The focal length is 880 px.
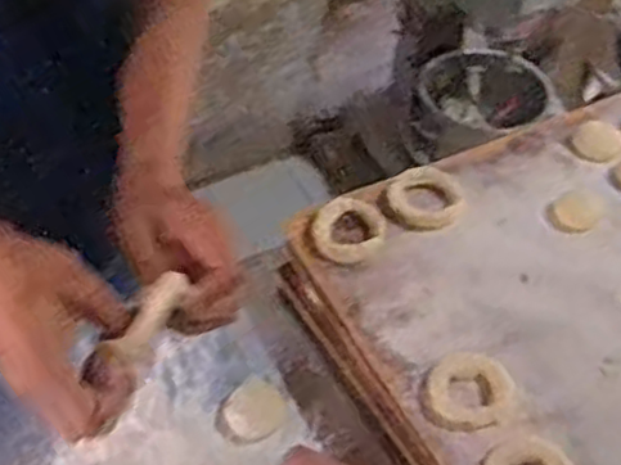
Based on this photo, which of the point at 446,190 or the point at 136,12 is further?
the point at 446,190

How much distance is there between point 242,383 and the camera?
2.391ft

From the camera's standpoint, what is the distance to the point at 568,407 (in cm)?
65.8

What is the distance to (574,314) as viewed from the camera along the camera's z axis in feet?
2.356

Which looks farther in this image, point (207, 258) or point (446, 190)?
point (446, 190)

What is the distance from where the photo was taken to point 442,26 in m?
2.038

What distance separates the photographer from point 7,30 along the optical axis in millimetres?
675

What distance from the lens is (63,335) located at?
557mm

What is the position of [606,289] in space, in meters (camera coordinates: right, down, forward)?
(0.253, 0.049, 0.741)

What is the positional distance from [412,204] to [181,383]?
0.256 metres

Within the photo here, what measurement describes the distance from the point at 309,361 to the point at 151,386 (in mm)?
134

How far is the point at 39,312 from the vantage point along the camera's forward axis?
55.6 centimetres

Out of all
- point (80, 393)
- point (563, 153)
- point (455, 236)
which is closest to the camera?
point (80, 393)

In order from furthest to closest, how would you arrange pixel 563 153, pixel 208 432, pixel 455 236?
pixel 563 153
pixel 455 236
pixel 208 432

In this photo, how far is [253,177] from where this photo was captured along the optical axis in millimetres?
2318

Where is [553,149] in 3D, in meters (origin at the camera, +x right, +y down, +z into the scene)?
(0.240, -0.081, 0.864)

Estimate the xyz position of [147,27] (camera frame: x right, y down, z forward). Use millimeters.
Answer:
(-127, -160, 710)

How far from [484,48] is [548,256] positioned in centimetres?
132.8

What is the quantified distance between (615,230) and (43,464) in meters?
0.522

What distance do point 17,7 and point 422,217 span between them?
369 mm

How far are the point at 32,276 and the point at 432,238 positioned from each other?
353mm

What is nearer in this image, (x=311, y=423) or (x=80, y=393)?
(x=80, y=393)

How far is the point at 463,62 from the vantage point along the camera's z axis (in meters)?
2.061
